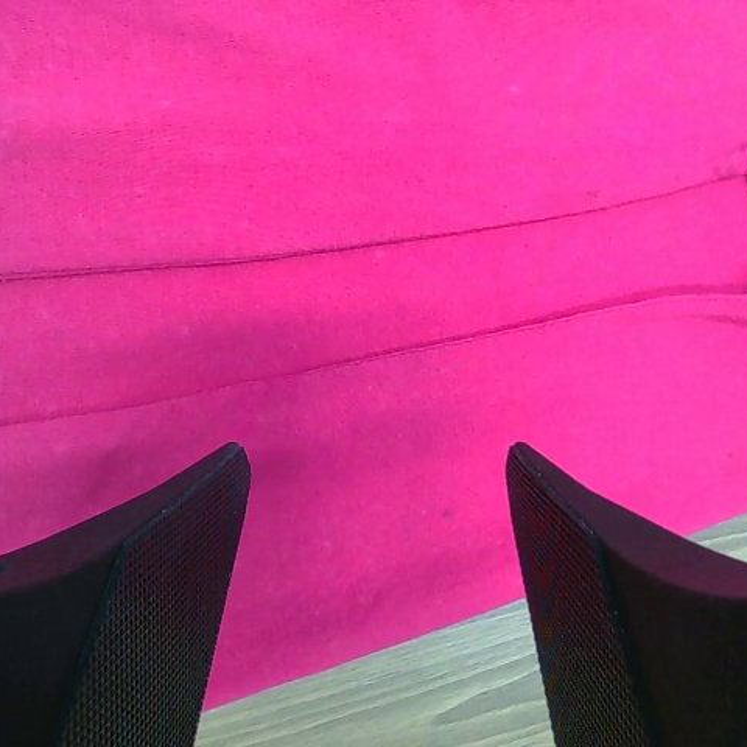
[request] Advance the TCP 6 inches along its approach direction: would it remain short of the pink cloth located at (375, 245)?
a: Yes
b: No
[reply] b
